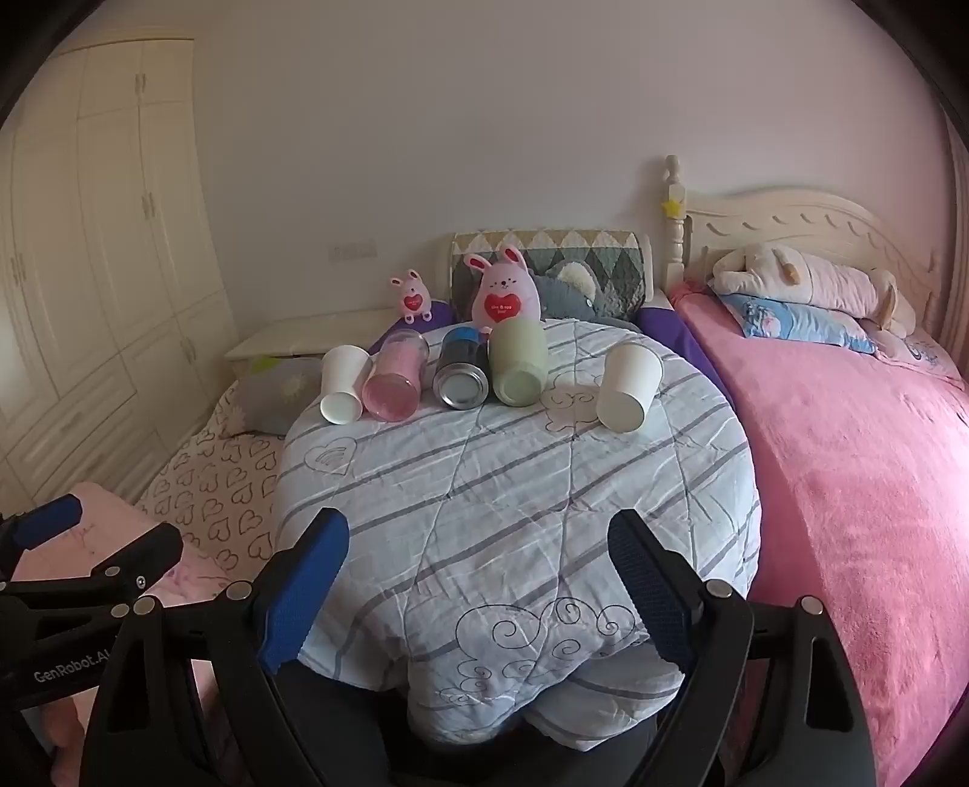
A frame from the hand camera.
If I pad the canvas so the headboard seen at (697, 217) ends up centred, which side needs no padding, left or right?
Left.

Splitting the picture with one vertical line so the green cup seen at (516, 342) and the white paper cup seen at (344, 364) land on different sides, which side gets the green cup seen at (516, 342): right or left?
Right.

